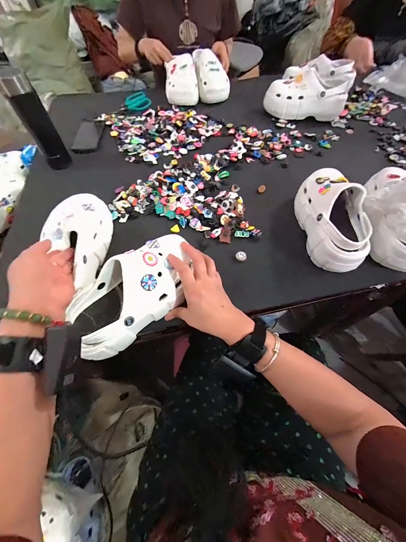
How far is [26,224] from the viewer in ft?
2.119

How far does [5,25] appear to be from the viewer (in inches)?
60.42

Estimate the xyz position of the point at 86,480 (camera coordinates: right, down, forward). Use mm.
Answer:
(-330, 594, 634)

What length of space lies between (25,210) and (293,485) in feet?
2.739

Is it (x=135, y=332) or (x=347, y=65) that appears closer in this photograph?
(x=135, y=332)

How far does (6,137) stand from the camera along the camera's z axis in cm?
91.5

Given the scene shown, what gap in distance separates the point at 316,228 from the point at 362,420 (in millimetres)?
320

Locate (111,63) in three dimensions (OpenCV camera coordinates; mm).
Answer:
(-803, -1806, 1948)

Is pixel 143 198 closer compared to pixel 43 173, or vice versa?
pixel 143 198

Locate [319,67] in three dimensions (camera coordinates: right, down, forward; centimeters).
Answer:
(39.2, -68.3, 74.8)

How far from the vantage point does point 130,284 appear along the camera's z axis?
0.346 metres

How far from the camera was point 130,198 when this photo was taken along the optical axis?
547 millimetres

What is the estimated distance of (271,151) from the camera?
25.98 inches

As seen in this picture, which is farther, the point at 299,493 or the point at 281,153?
the point at 281,153

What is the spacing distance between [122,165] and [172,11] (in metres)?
0.693

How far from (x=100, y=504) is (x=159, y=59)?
1448mm

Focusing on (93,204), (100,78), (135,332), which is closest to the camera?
(135,332)

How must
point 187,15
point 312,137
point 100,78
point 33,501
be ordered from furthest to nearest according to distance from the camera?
1. point 100,78
2. point 187,15
3. point 312,137
4. point 33,501

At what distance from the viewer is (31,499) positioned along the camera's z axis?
22.4 cm

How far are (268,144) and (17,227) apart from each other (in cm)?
77.4

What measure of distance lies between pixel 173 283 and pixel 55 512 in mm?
601

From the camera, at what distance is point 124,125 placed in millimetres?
728

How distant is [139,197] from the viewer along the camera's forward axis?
0.549 metres
